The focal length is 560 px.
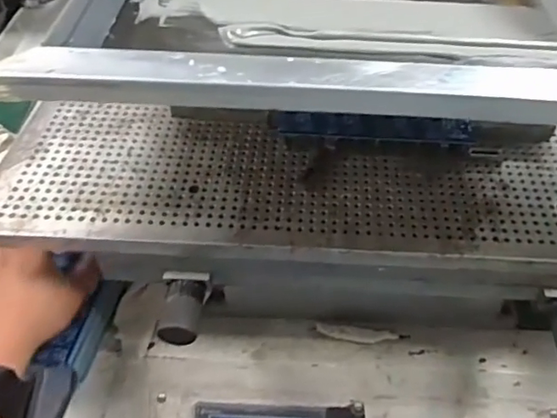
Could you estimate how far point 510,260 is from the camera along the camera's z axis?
46.1 cm

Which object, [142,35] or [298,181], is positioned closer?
[142,35]

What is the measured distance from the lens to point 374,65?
0.327 metres

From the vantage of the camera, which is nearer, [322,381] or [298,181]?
[298,181]

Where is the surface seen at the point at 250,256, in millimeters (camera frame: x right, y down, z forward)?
(-22, 38, 486)

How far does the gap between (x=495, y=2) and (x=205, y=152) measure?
298mm

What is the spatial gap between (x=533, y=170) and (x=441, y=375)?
0.239 m

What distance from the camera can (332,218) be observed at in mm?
498

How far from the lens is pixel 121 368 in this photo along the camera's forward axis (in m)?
0.636

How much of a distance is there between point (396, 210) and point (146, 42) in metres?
0.261

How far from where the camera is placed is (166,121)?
1.916ft

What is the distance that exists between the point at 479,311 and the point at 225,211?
0.309 meters

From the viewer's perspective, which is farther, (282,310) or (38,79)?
(282,310)

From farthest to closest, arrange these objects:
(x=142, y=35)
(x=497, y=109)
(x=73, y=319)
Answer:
1. (x=73, y=319)
2. (x=142, y=35)
3. (x=497, y=109)

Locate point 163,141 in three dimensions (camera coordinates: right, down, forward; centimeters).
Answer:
(-11.4, -7.0, 56.4)

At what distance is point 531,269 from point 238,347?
32.0 cm

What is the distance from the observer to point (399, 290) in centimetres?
63.2

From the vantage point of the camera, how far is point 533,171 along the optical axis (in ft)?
1.740

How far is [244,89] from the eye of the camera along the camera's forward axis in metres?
0.320

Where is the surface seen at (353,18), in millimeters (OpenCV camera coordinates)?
(56, -142, 396)

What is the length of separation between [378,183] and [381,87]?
8.41 inches

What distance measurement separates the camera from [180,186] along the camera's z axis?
52.5 centimetres

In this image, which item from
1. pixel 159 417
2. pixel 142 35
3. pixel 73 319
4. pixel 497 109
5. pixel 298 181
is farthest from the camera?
pixel 159 417
